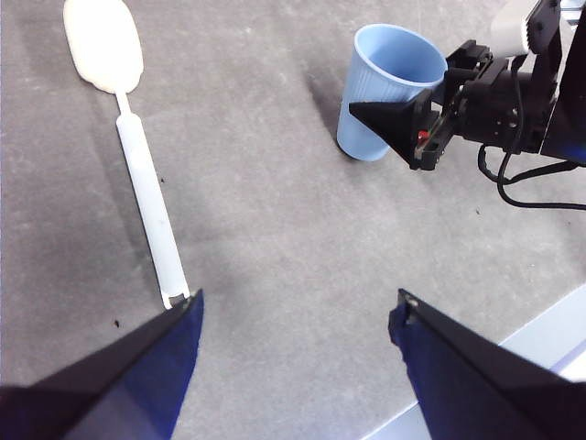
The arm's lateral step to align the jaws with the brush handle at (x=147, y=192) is 5 in to the left.
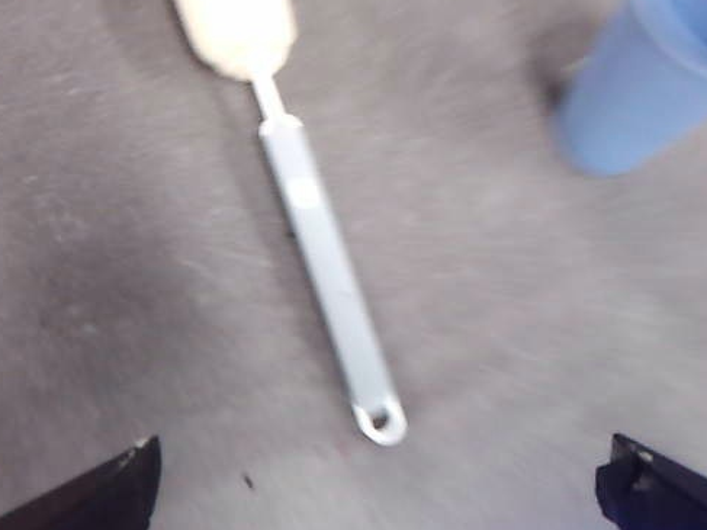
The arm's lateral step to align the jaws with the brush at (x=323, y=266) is 1 in to the left.
